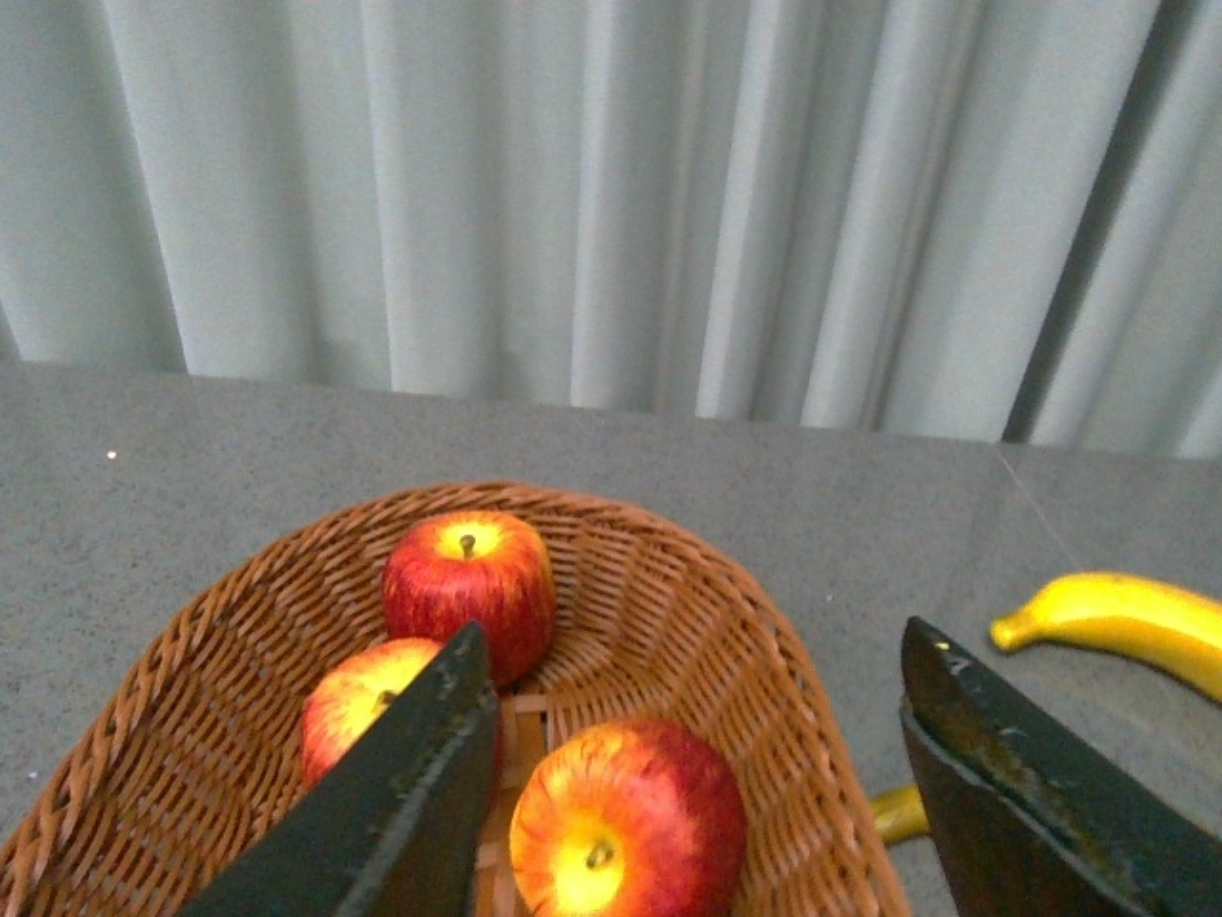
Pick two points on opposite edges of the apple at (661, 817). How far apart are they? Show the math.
Real size ≈ 6.9 cm
Endpoints: (512, 817), (745, 817)
Apparent size = 745 − 512 = 233 px
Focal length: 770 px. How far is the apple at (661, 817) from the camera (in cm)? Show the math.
Depth = focal length × real size ÷ apparent size = 770 × 6.9 ÷ 233 = 22.8 cm
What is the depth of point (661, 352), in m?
0.61
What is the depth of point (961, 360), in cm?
58.0
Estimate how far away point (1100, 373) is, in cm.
57.6
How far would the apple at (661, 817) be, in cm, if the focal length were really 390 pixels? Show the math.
Depth = focal length × real size ÷ apparent size = 390 × 6.9 ÷ 233 = 11.5 cm
